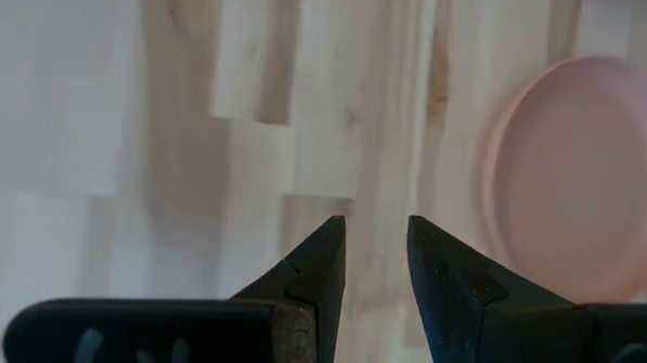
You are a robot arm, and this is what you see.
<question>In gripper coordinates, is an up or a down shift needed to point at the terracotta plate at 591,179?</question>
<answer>Move down.</answer>
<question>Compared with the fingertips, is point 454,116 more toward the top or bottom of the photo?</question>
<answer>Point 454,116 is nearer the top of the photo than the fingertips.</answer>
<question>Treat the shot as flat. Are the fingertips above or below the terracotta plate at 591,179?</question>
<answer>The fingertips appear below the terracotta plate at 591,179 in the shot.</answer>
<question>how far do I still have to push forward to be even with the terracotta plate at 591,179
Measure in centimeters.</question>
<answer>16.1 cm forward.</answer>
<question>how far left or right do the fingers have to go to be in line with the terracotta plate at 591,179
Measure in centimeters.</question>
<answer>Close to 18.1 cm right.</answer>
